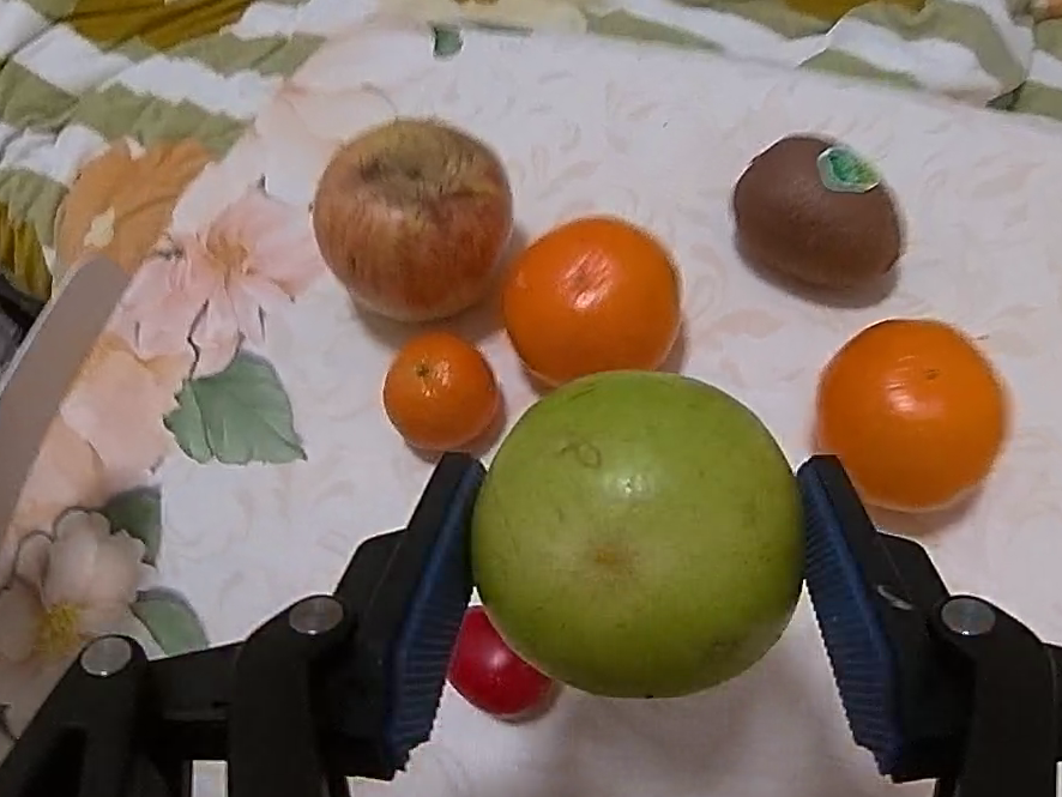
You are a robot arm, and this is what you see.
* **the big green fruit near (637, 511)_width:** 5 centimeters
* **depth order the green sticker near (844, 170) vs the big green fruit near (637, 511) - farther:** The green sticker
* **range the green sticker near (844, 170) to the big green fruit near (637, 511):** 18 centimeters
